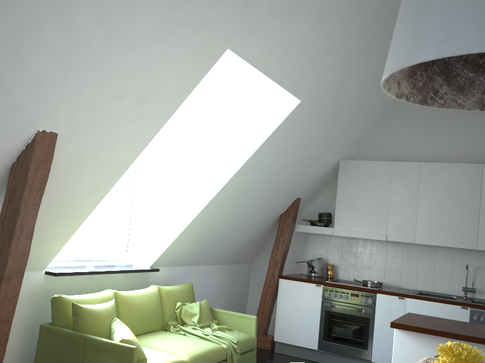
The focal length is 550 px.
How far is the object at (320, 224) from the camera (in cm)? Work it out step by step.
Endpoints: (308, 221), (329, 226)
Physical span ~ 25.9 cm
Apparent span = sqrt((329 - 308)**2 + (226 - 221)**2) = 22 px
Distance from the camera = focal length * physical span / apparent span = 550 * 25.9 / 22 = 647.5 cm
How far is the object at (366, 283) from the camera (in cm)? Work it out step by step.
Endpoints: (353, 281), (383, 284)
Physical span ~ 34.6 cm
Apparent span = sqrt((383 - 353)**2 + (284 - 281)**2) = 30 px
Distance from the camera = focal length * physical span / apparent span = 550 * 34.6 / 30 = 634.3 cm
